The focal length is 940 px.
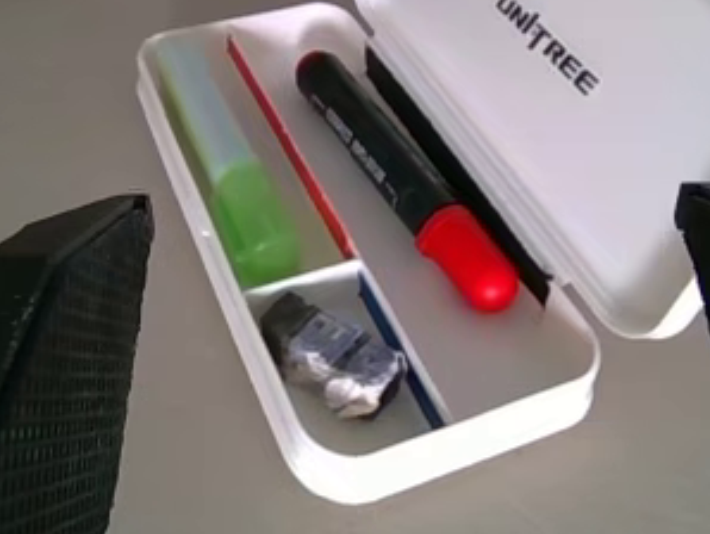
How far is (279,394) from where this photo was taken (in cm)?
24.5

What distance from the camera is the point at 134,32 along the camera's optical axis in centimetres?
38.6

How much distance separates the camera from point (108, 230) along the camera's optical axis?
0.299 feet

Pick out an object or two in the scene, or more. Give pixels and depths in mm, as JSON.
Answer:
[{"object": "eraser", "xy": [332, 363], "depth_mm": 254}]

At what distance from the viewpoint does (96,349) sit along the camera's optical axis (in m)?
0.085

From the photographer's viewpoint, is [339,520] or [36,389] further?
[339,520]

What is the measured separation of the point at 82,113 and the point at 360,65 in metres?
0.108

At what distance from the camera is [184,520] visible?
240 millimetres

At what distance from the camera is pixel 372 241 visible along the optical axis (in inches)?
11.90

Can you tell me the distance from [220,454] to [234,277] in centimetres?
5.3

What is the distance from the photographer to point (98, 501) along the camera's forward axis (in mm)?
85

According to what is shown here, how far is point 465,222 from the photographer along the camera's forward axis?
0.288 meters

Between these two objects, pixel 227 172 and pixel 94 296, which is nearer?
pixel 94 296

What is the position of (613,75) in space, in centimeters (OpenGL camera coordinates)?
(7.2, 5.4, -25.9)

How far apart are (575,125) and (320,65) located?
109 millimetres

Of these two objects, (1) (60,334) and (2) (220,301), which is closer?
(1) (60,334)

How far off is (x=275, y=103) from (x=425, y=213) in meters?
0.085

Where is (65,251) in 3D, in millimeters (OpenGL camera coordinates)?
(-25, 1, -81)
